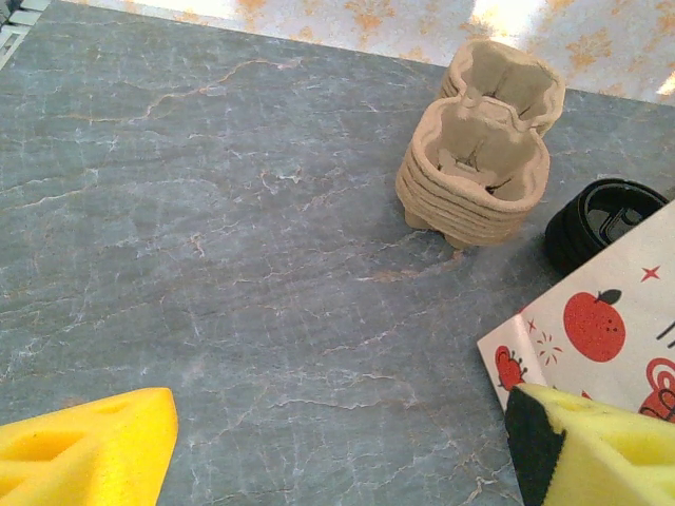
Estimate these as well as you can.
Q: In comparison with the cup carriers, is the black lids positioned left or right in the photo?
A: right
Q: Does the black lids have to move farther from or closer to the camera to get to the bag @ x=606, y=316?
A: closer
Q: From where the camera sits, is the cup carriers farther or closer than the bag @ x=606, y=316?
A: farther
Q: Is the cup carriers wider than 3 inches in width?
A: yes
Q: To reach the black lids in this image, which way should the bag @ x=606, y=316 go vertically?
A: up
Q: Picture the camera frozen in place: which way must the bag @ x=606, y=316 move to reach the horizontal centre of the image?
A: left
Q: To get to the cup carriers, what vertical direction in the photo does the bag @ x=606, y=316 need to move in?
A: up
